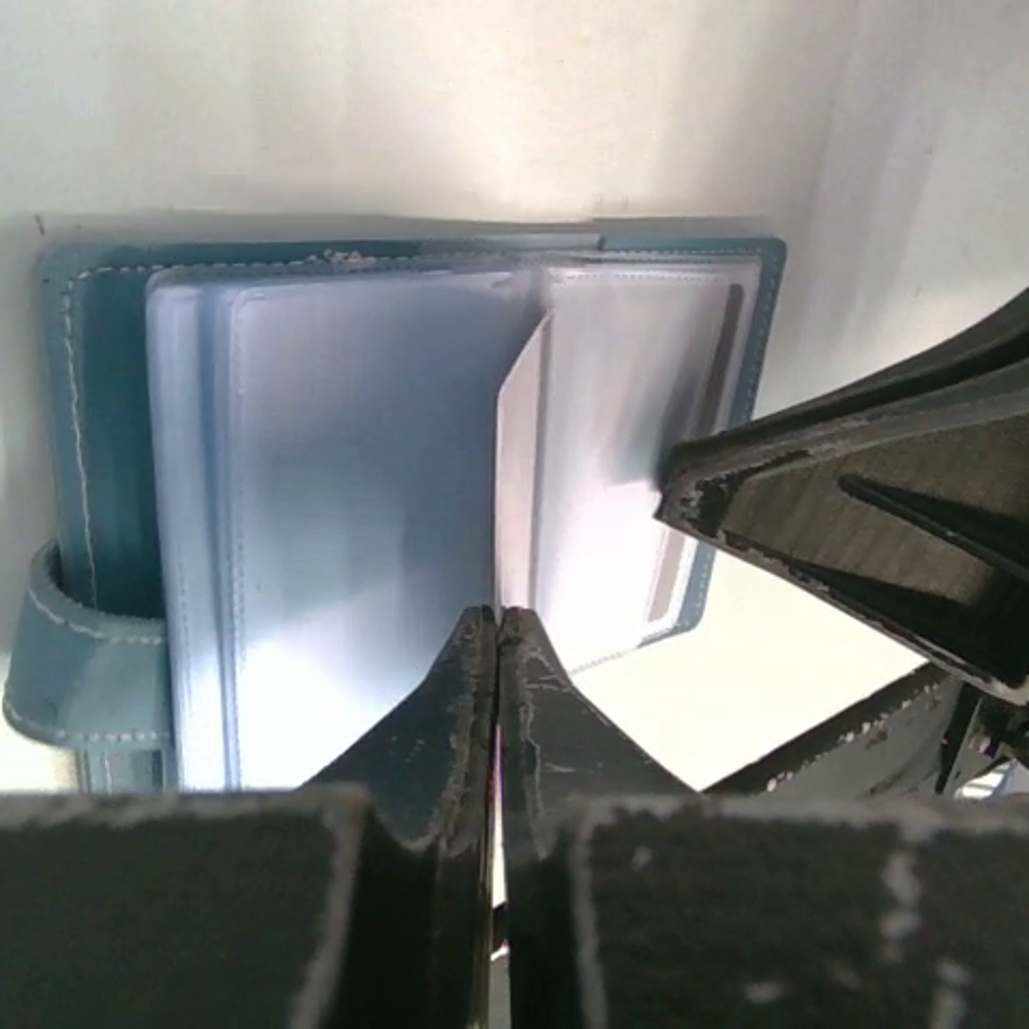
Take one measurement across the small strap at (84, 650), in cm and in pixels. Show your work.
True size ≈ 2.1 cm
Edge pixels: (15, 637), (166, 666)
Size in the image = √((166 − 15)² + (666 − 637)²) = 154 px
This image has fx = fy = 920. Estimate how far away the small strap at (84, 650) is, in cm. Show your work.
Distance = focal length × true size / size in the image = 920 × 2.1 / 154 = 12.5 cm
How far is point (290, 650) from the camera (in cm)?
15.3
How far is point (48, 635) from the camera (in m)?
0.13
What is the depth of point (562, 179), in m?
0.17
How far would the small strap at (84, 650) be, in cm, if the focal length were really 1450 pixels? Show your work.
Distance = focal length × true size / size in the image = 1450 × 2.1 / 154 = 19.8 cm
